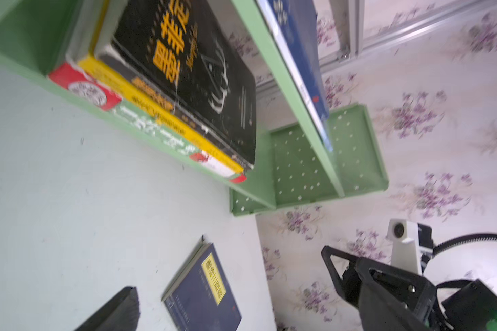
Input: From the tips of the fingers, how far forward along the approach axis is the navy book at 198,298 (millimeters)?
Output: Roughly 206 mm.
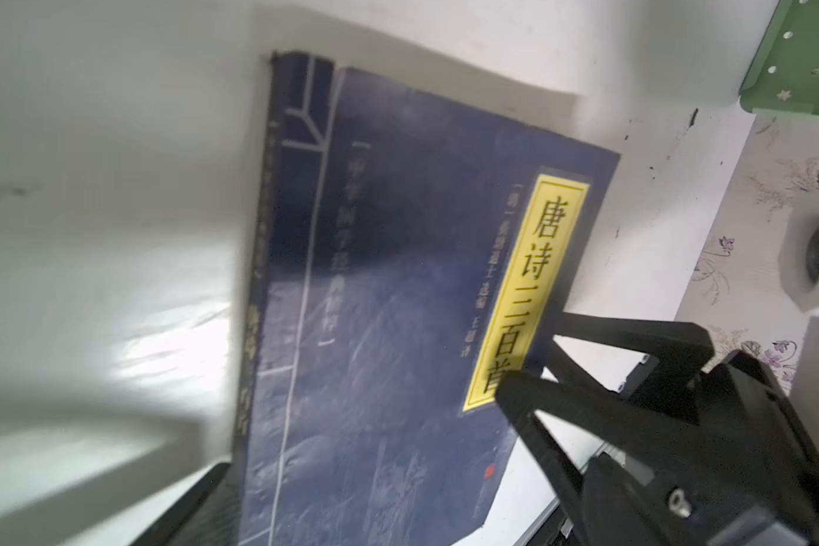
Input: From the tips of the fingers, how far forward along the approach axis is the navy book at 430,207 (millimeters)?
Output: Roughly 45 mm.
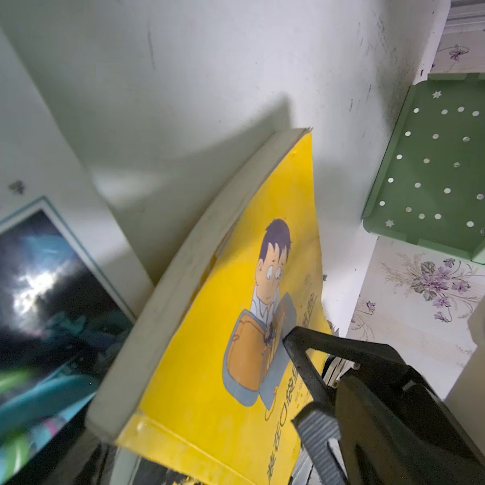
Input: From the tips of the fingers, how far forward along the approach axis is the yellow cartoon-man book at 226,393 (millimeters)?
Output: Roughly 14 mm.
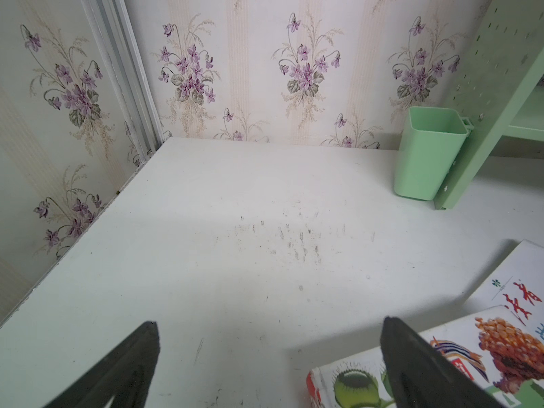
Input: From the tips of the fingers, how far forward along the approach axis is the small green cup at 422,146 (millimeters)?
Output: Roughly 225 mm.
